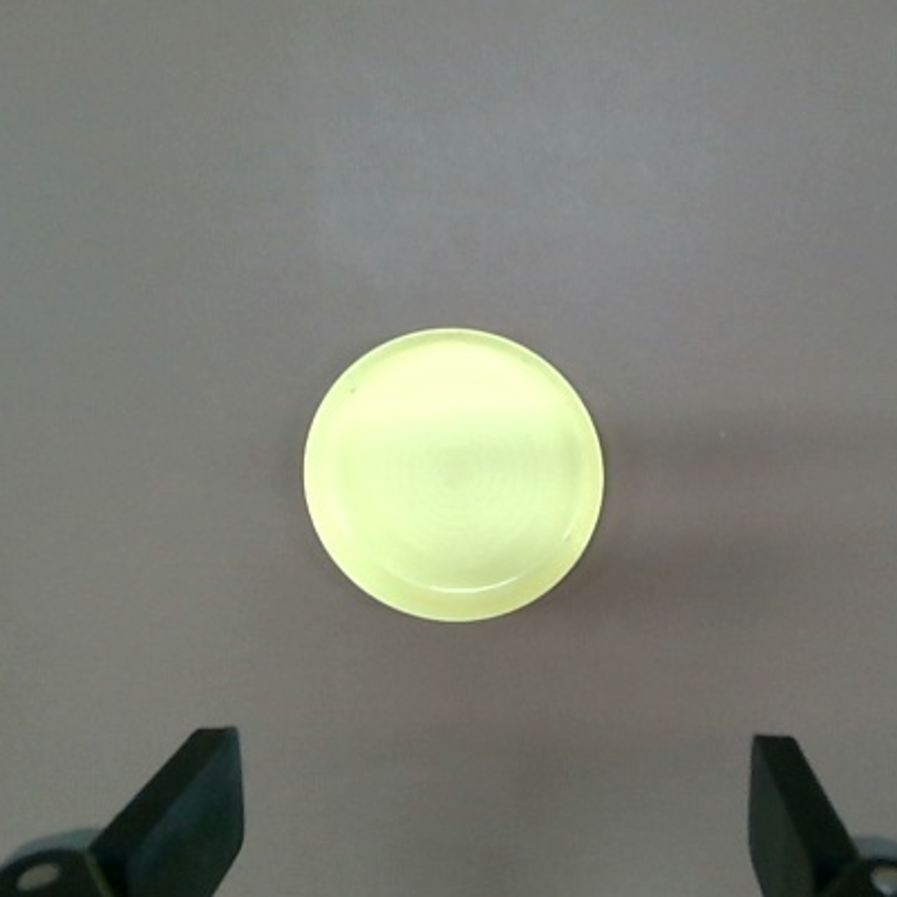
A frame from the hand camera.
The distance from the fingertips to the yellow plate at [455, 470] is 391 mm.
